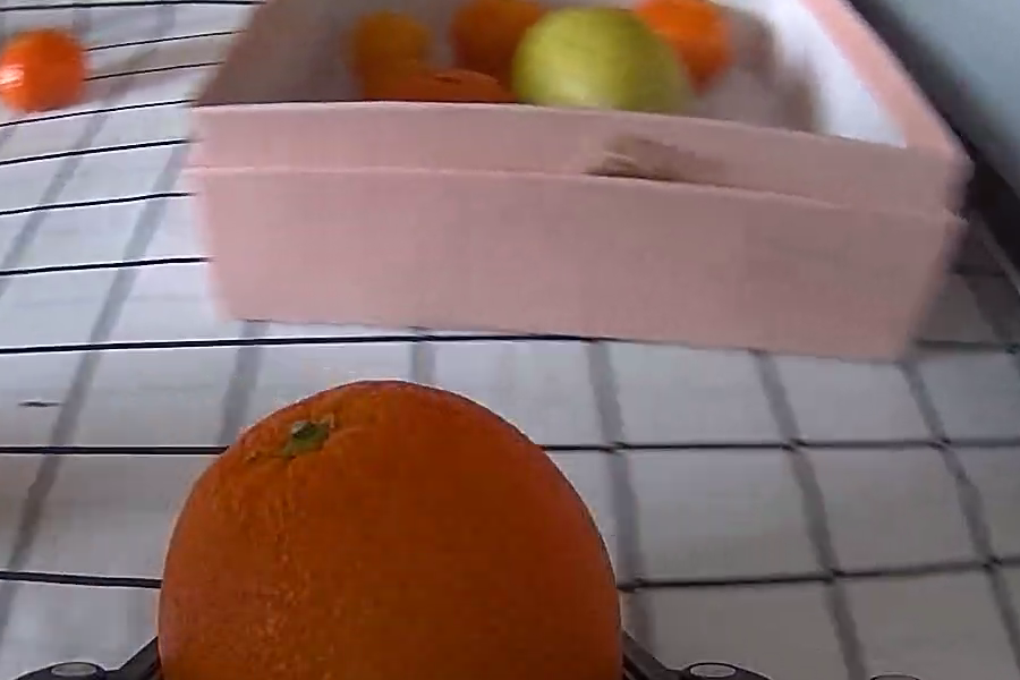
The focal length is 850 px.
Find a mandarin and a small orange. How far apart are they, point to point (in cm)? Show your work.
Mandarin: pixel (390, 608), depth: about 8.2 cm
Small orange: pixel (37, 70), depth: about 33.5 cm
Gap across the image: about 24.0 cm
Depth gap = 33.5 - 8.2 = 25.3 cm
Distance = sqrt(gap across the image^2 + depth gap^2) = sqrt(24.0^2 + 25.3^2) = 34.9 cm
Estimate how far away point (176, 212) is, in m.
0.282
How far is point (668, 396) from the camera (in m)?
0.211
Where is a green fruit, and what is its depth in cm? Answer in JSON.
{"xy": [579, 56], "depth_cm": 24.0}
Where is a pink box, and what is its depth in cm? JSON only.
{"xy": [792, 219], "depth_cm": 18.6}
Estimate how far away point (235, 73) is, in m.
0.218
